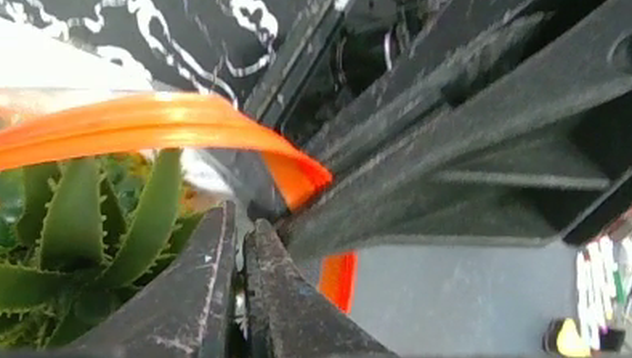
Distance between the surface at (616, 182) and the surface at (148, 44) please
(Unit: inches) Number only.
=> 13.5
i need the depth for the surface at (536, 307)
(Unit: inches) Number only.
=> 29.1
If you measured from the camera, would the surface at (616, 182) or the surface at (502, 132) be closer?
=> surface at (502, 132)
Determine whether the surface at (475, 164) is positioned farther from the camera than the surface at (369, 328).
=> Nope.
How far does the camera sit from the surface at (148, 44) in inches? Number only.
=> 17.5
